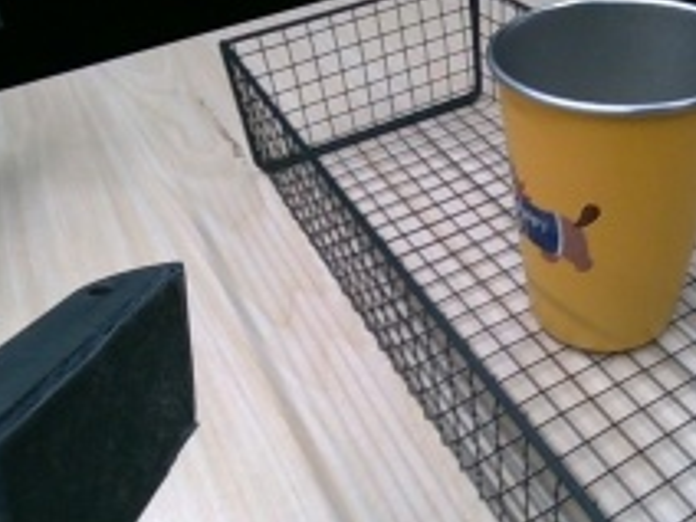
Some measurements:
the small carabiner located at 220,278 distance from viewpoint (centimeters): Not in the image
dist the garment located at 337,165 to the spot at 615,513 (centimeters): No garment in view
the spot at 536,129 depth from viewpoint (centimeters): 21.0
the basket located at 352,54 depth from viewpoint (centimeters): 51.6
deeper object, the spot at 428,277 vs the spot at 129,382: spot at 428,277
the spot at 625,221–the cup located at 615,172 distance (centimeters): 2.1
